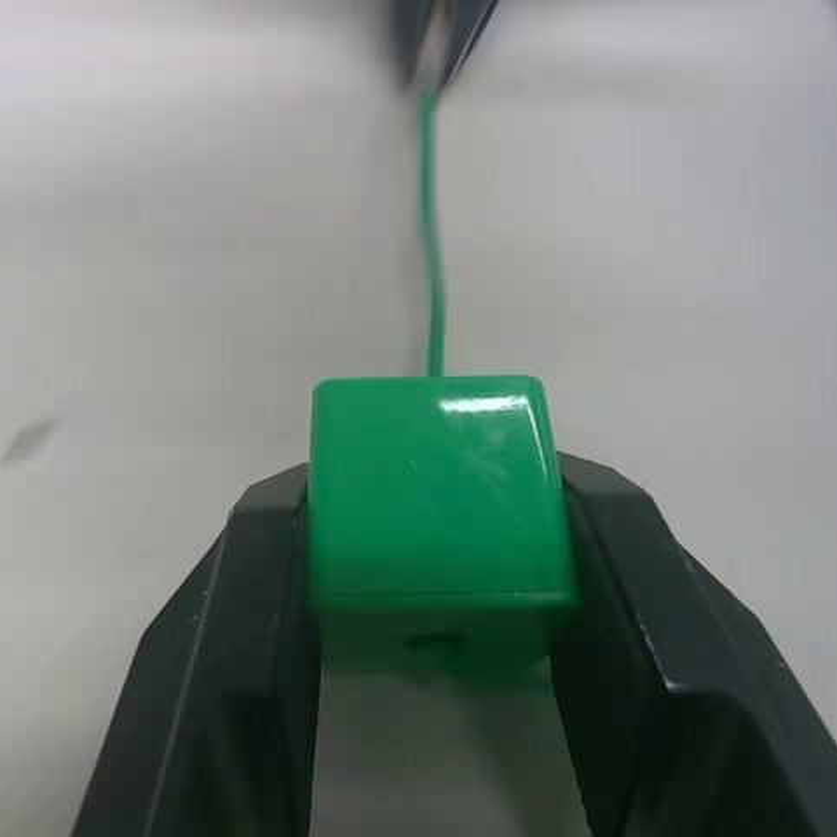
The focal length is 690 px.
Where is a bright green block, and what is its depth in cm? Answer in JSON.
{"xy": [440, 541], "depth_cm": 7.0}
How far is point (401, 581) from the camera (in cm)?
6.8
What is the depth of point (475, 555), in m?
0.069
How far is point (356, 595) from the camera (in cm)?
6.8
